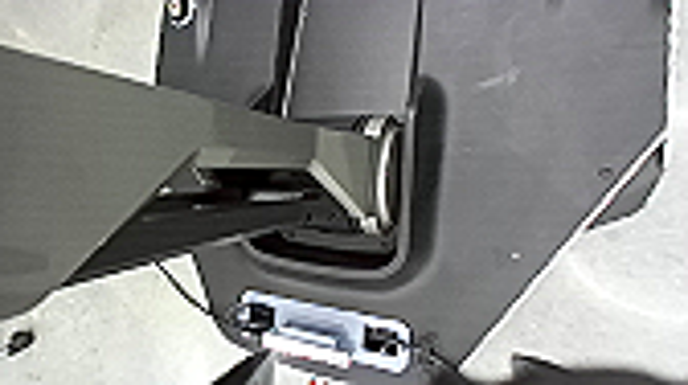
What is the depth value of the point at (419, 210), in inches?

approx. 15.1 inches

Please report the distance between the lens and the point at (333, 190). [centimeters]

approx. 29.2 centimeters

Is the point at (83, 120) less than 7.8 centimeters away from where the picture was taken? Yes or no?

no

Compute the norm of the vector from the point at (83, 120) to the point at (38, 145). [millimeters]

approx. 16 millimeters

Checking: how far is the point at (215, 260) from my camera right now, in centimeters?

approx. 50.7 centimeters

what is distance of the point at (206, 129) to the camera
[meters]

approx. 0.170 meters

